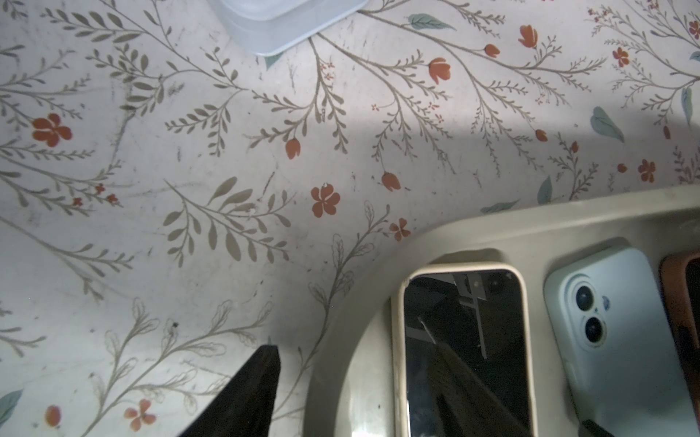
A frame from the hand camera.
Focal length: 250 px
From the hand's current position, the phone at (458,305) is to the right.
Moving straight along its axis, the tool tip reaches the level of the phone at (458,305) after 3.2 cm.
